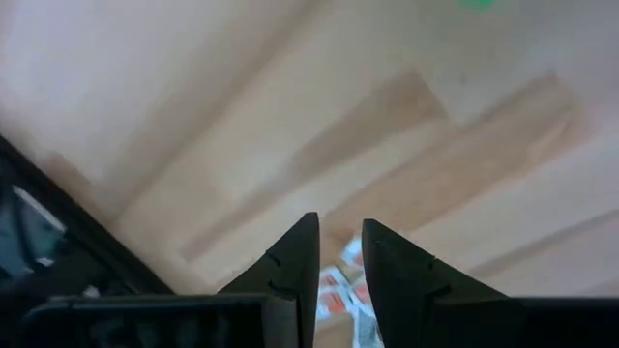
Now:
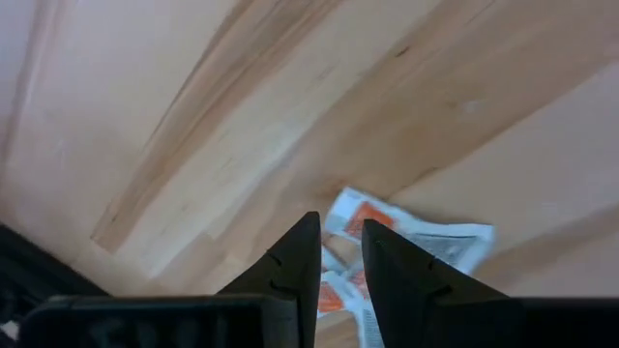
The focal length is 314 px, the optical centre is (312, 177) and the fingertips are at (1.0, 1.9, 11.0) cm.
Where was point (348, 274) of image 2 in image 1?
[352, 287]
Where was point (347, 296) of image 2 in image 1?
[349, 301]
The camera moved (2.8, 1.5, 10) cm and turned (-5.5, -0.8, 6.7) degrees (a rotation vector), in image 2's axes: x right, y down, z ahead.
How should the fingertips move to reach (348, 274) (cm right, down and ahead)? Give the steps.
Match in image 1: (352, 287)
Lens distortion: small, but the shift is too small to rely on once the turn is undone
Depth by eye ~ 15.3 cm
Right of the camera = (x - centre x) * depth / focal length = (348 - 312) * 15.3 / 314 = 1.8 cm
Down from the camera = (y - centre y) * depth / focal length = (274 - 177) * 15.3 / 314 = 4.7 cm
Offset = (right, down, depth) - fingertips = (1.8, 4.7, 15.3) - (1.0, 1.9, 11.0) = (0.8, 2.8, 4.3) cm
Between the fingers? no
